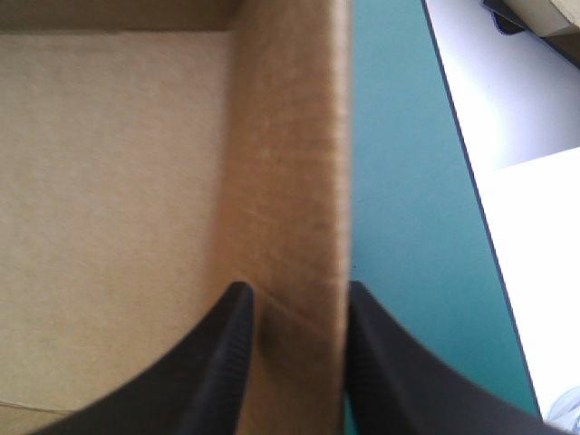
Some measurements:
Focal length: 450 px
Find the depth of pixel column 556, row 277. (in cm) 31.0 cm.
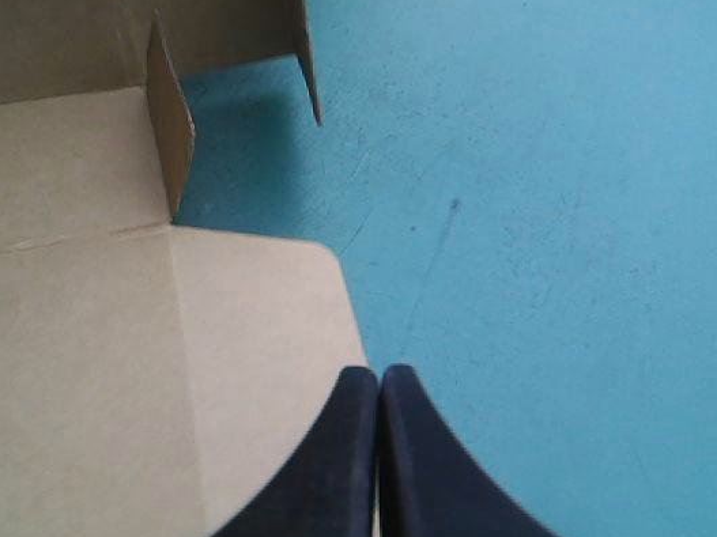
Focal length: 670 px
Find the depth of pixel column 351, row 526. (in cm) 7.3 cm.
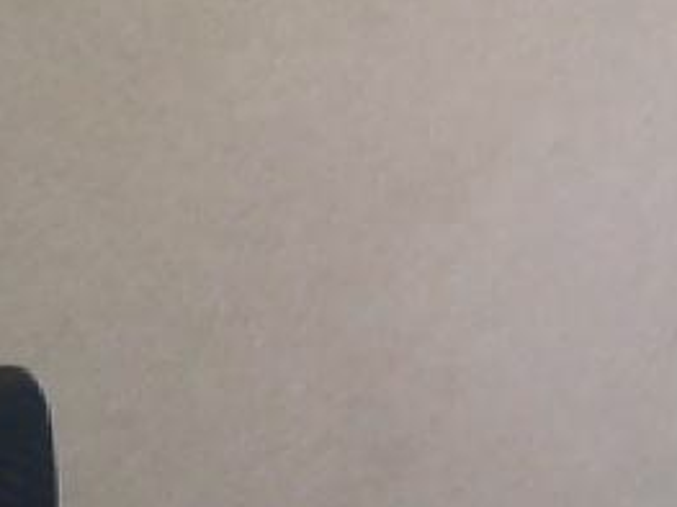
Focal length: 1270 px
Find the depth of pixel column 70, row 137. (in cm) 32.7 cm.
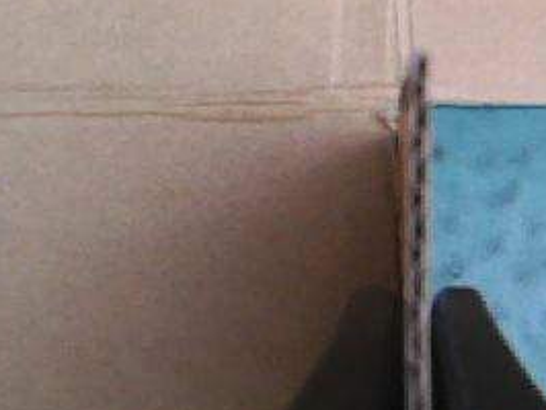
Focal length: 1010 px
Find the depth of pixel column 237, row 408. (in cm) 15.4 cm.
